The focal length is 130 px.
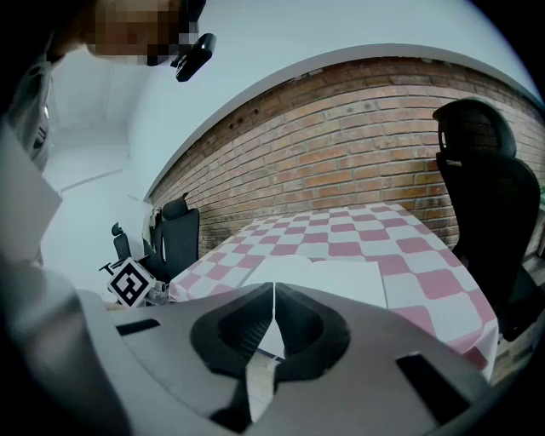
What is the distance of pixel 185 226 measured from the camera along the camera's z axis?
0.843 m

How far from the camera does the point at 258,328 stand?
0.079 meters

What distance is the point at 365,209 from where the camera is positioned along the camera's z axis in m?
0.499

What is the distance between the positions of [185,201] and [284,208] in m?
0.717

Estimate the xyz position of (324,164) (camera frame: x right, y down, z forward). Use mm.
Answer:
(242, -257, 561)

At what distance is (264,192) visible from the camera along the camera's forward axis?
2.489 feet

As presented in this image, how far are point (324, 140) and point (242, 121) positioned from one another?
483 millimetres

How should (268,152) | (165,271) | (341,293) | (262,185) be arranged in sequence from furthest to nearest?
(165,271), (262,185), (268,152), (341,293)

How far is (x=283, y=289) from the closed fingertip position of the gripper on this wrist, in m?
0.021

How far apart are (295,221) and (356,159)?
1.327 ft

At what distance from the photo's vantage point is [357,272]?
0.727 ft

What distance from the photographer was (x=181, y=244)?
32.98 inches

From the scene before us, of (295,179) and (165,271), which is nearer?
(295,179)

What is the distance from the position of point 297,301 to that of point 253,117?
82.8 cm

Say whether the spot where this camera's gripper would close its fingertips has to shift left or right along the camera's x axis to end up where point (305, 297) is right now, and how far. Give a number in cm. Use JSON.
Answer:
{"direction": "right", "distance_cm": 2.8}

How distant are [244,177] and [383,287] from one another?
0.811 meters

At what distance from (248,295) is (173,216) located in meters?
1.139

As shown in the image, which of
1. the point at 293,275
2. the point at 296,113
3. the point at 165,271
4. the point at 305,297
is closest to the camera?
the point at 305,297

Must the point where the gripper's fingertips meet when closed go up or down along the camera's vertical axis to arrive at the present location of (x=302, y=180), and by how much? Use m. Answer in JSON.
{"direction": "up", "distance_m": 0.252}

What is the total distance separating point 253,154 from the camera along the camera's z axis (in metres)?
0.697

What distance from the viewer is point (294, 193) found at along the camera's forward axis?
68.2 cm

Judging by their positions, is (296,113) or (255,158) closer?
(296,113)

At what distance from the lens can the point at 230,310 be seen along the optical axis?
0.202ft

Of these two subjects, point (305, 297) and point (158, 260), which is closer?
point (305, 297)

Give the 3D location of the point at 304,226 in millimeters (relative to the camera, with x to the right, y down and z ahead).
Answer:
(128, 30, 526)

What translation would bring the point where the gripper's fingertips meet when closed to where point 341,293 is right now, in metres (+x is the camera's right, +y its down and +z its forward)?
(0.125, 0.078, 0.086)

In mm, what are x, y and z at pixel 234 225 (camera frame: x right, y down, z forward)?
(-305, 50, 977)
